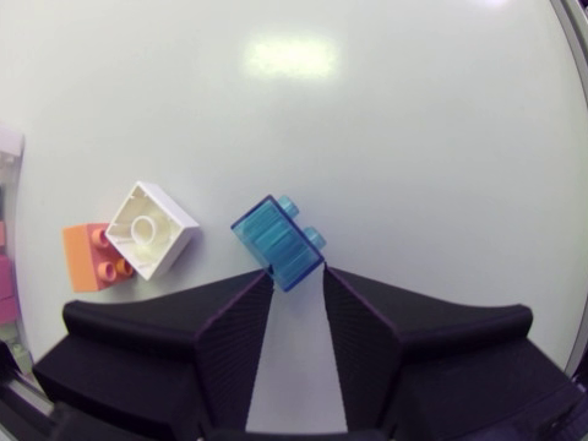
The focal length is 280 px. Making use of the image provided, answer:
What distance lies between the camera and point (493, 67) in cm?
12.7

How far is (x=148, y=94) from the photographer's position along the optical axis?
0.13 metres

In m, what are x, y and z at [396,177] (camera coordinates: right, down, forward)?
(0.050, -0.021, 0.129)

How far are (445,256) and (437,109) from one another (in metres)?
0.08

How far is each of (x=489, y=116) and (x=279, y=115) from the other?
0.12m

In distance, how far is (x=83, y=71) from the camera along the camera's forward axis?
130 millimetres

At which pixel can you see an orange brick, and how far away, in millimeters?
(91,255), 101 millimeters

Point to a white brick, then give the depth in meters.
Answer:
(150, 229), 0.113 meters

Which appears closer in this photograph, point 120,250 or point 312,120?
point 120,250

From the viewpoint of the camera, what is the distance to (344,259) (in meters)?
0.13

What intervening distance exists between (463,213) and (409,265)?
41 mm

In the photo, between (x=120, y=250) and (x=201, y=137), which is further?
(x=201, y=137)

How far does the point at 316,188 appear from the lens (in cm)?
13.0

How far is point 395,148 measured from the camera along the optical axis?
0.13 m

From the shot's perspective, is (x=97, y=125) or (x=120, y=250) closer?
(x=120, y=250)

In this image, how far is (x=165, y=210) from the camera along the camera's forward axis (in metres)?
0.11

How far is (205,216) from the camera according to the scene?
13.1 centimetres

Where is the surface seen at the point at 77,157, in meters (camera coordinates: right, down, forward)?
(-0.135, -0.036, 0.131)

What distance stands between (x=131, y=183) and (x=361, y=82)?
0.13 meters

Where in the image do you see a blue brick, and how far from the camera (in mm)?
[278, 240], 98 mm
